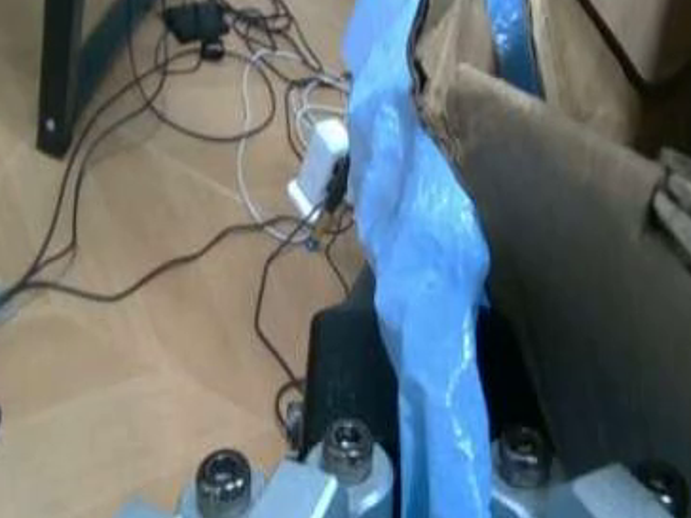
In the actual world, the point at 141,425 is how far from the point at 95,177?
42.7 centimeters
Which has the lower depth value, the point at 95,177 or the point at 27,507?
The point at 27,507
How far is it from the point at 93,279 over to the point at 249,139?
49.4 centimeters
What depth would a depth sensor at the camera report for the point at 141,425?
95.7 centimeters
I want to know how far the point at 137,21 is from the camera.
148.6 centimeters
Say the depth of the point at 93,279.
106.9 centimeters
